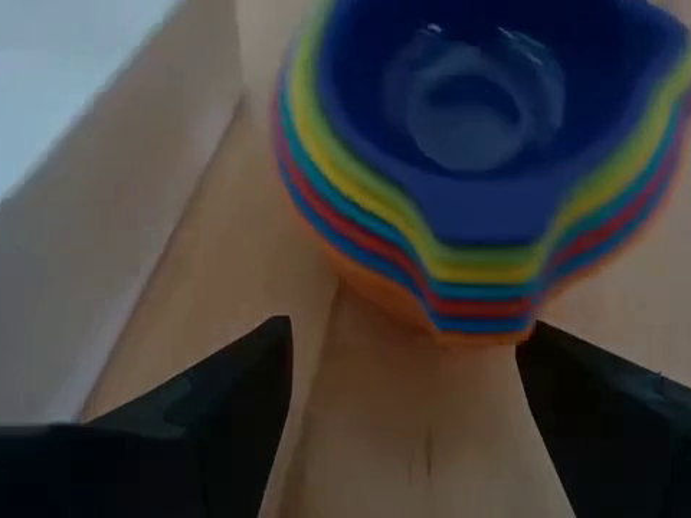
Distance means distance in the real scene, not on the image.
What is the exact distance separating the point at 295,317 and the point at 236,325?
0.054 ft

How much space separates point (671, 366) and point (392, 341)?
7.8 cm

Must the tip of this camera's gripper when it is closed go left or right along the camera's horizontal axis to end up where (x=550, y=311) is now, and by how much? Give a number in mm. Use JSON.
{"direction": "right", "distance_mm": 44}

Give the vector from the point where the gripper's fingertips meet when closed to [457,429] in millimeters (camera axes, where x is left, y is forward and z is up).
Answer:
(-11, 5, -22)

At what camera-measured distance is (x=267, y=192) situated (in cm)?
16.5

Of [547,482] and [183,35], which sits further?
[183,35]

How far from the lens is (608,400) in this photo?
72 millimetres

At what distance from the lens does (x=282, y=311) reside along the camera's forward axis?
13.4 centimetres

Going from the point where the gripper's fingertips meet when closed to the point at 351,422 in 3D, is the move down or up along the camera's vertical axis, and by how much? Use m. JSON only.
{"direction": "down", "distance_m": 0.020}

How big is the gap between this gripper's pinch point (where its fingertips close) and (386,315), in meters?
0.026

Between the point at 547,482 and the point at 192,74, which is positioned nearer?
the point at 547,482

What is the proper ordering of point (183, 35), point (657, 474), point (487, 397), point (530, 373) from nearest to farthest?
point (657, 474) < point (530, 373) < point (487, 397) < point (183, 35)

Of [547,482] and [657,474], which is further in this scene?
[547,482]

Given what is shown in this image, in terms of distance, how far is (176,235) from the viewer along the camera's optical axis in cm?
15.2

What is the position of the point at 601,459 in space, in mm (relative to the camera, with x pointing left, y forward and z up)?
(-42, 74, -33)

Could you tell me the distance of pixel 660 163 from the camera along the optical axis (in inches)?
2.91

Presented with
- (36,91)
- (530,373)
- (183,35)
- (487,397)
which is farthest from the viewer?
(36,91)

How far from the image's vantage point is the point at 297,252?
148 millimetres

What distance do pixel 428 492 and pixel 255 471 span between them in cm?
4.4

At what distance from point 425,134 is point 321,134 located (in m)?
0.031

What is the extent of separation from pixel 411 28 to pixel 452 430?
9.4 cm

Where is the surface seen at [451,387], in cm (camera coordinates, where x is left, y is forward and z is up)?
(-2.8, 12.0, -3.4)

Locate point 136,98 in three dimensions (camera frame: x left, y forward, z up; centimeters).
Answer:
(5.2, 12.0, 4.0)

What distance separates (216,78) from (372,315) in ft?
0.334

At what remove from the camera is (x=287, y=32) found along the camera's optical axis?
23.6 centimetres

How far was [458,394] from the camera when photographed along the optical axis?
119 mm

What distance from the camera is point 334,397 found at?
119mm
